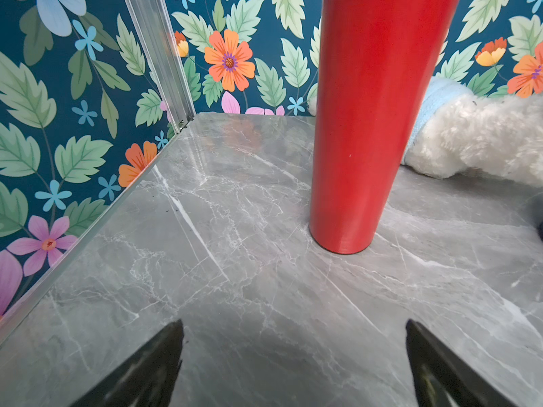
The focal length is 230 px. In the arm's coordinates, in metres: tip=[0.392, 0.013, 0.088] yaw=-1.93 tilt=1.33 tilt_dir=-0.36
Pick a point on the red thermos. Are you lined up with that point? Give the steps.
Red thermos: pixel (367, 124)
Where the gripper would land if lowered vertically: (298, 385)
Offset right in the image ~ 0.039 m
Offset up in the image ~ 0.085 m
Image right, in the arm's axes = (cos(yaw), sin(yaw)) = (cos(-1.93), sin(-1.93)) = (-0.352, -0.936)
Image up, in the arm's axes = (-sin(yaw), cos(yaw)) = (0.936, -0.352)
Move = offset right * image right + offset up * image up = 0.039 * (-0.352, -0.936) + 0.085 * (0.936, -0.352) = (0.066, -0.066) m
New position = tip + move = (0.392, 0.013) + (0.066, -0.066) = (0.458, -0.053) m
Length of the move = sqrt(0.066**2 + (-0.066)**2) = 0.093 m
Lined up (within 0.02 m)? 0.093 >= 0.02, so no
